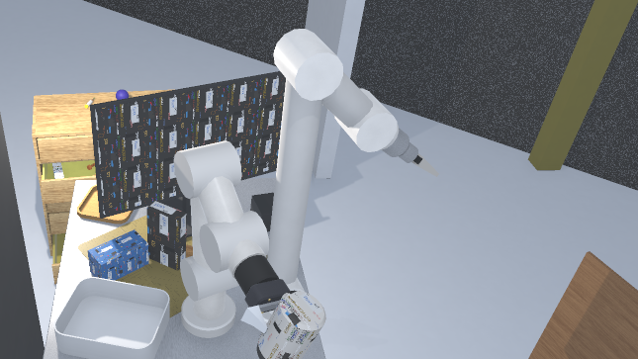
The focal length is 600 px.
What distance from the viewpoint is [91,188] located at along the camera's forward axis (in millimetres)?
1775

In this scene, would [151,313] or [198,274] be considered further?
[151,313]

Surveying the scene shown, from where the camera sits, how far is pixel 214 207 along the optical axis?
1.199 metres

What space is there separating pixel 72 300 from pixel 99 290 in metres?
0.077

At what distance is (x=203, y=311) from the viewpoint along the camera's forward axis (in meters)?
1.404

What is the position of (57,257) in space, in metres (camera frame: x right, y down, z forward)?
(-1.191, 0.357, 2.705)

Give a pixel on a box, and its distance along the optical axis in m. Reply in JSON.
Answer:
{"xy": [166, 234], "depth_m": 1.521}

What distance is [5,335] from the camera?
1.694 m

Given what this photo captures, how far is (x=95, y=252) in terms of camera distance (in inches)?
58.45

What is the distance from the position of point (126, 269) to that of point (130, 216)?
236 millimetres

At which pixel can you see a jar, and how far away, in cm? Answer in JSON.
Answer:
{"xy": [291, 330], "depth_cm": 103.8}

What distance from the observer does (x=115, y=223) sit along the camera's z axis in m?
1.687

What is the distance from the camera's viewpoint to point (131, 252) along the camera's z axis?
1.510 metres

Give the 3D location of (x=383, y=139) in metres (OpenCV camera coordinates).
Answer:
(0.134, -0.083, 1.268)

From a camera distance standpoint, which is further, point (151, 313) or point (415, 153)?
point (151, 313)

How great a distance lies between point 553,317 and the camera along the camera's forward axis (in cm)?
206.3

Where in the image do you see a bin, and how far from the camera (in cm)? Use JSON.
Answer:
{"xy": [113, 321], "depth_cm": 141.4}

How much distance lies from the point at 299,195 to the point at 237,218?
139 millimetres

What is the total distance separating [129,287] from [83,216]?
35.8cm
